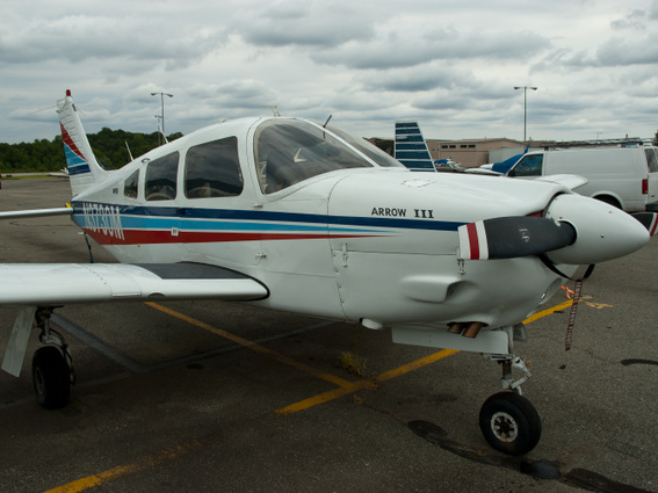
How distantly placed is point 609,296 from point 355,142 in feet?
15.9

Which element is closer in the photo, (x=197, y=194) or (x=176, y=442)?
(x=176, y=442)

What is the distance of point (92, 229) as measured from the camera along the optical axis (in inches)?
282

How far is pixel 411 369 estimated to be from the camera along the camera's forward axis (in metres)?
4.94

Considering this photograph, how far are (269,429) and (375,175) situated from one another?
1988 millimetres

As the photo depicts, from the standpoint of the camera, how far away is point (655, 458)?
338 centimetres

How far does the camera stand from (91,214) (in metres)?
7.06

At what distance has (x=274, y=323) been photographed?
6494 mm

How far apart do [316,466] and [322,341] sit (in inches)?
96.7

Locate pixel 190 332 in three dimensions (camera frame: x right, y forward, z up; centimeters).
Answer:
(-162, 625, -101)

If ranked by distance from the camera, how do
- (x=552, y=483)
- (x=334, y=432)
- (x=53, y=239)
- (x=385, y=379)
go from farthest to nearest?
(x=53, y=239) → (x=385, y=379) → (x=334, y=432) → (x=552, y=483)

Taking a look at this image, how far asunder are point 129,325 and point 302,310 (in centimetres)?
339

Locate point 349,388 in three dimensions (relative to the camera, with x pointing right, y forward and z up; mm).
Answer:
(179, 4575, -1212)

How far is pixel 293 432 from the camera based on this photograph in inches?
150

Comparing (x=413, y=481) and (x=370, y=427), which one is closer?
(x=413, y=481)

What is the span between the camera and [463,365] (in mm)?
4977

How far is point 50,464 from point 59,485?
1.00 ft

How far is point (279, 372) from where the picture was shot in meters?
4.94

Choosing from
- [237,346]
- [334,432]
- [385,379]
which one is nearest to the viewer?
[334,432]

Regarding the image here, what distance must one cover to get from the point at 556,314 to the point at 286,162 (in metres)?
4.27

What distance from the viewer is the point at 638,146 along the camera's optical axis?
13.3 meters

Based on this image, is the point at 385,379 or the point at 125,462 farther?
the point at 385,379

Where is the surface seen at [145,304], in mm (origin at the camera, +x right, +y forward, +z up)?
(-2624, 7636, -830)
